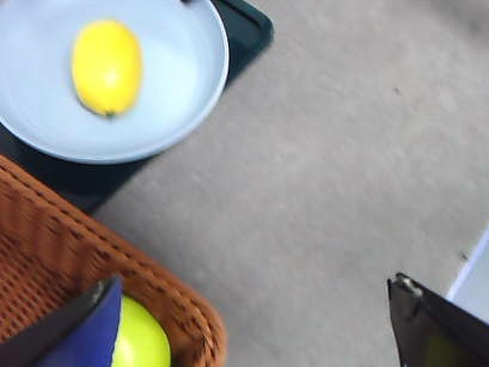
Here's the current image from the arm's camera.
**To drag the lemon toward the middle of the image, which side of it do you hold, right or left?
(a) left (b) right**
(b)

**Which edge of the lemon, right or left as the camera sees it, should a person grab to hold it at the end nearest the gripper?
(a) left (b) right**
(b)

